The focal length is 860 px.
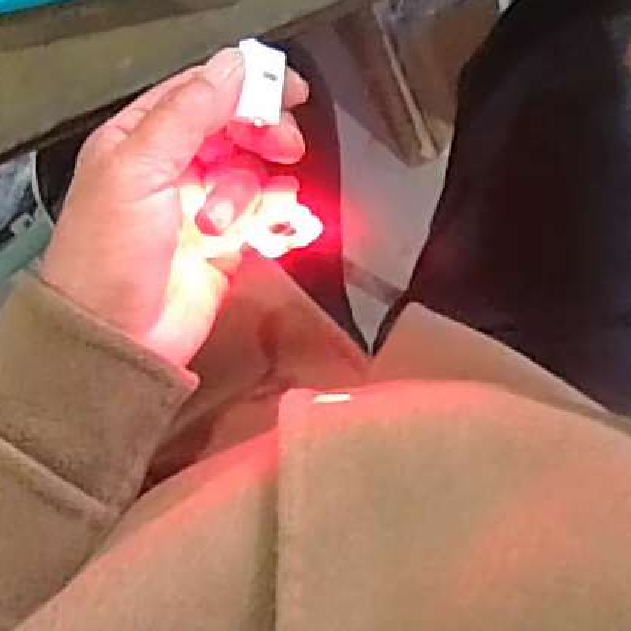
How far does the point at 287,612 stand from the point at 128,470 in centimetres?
10.3

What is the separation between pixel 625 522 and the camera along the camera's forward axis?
0.210 m

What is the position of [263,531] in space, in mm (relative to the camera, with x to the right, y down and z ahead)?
(-14, 58, 233)

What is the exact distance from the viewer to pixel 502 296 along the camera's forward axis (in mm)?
445

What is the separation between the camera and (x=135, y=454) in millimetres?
297

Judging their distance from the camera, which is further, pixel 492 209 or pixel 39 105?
pixel 492 209

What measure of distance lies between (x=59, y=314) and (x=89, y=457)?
1.96 inches

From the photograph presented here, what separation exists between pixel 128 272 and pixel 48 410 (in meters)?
0.052

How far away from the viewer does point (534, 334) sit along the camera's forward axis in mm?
440

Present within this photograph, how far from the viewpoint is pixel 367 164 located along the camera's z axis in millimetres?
1007

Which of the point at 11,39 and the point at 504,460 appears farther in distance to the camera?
the point at 11,39

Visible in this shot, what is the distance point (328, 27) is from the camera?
95.7cm

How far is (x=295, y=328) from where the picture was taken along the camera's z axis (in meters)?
0.417

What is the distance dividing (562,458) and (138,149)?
0.158 meters

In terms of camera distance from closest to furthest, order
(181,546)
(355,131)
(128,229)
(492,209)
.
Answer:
(181,546) → (128,229) → (492,209) → (355,131)

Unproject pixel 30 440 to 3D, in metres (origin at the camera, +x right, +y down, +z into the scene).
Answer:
(-0.092, 0.041, 0.275)

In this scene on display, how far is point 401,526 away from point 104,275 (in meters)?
0.121

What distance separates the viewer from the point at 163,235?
0.278m

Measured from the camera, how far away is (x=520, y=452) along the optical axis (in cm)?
24.8

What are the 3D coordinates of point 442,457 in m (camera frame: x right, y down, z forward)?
(0.036, 0.040, 0.250)

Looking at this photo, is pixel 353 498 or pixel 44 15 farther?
pixel 44 15

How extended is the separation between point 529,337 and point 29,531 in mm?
265

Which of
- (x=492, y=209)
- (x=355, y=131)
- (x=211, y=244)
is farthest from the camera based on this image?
(x=355, y=131)
